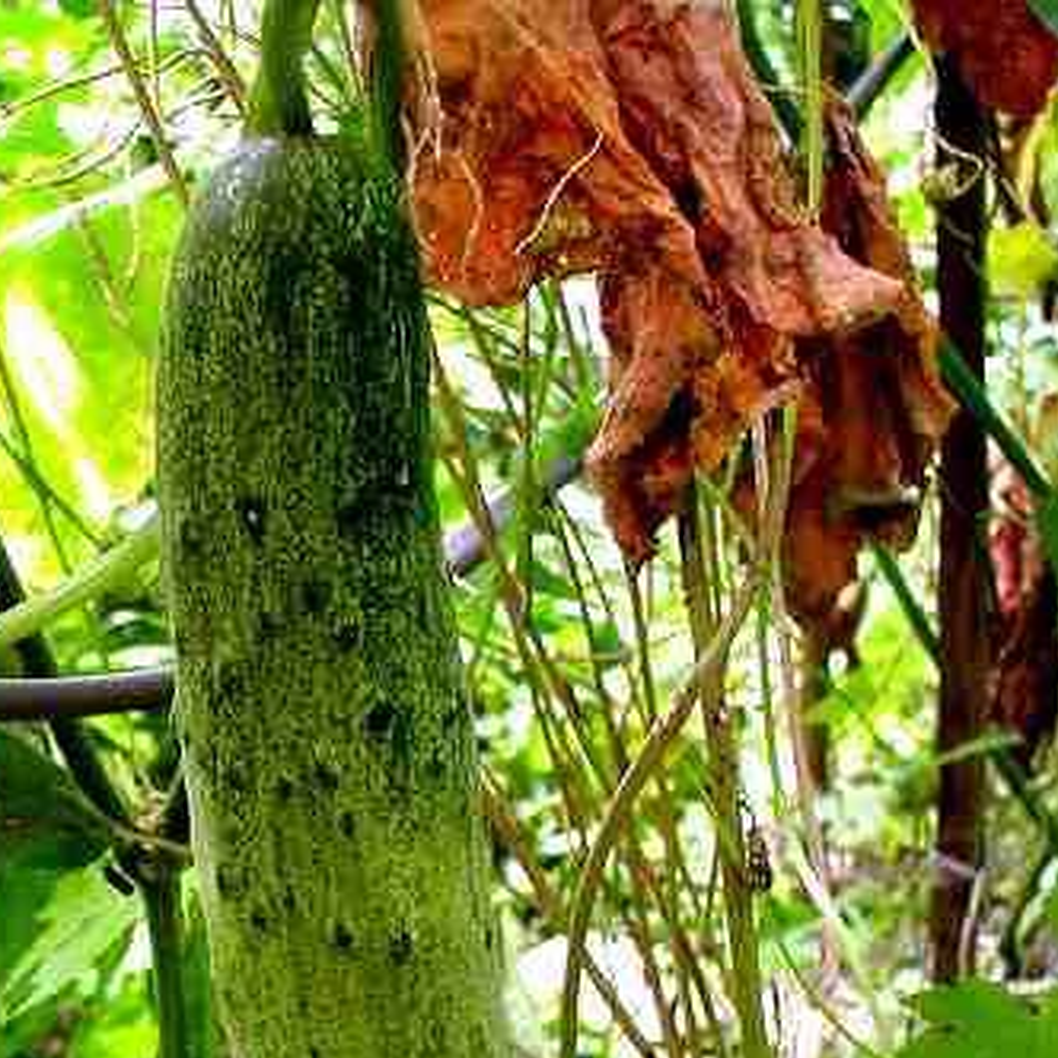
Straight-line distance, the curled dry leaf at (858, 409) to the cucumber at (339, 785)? Around 22.3 cm.
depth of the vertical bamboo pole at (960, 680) Around 97.4 cm.
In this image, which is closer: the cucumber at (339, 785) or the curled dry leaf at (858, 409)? The cucumber.
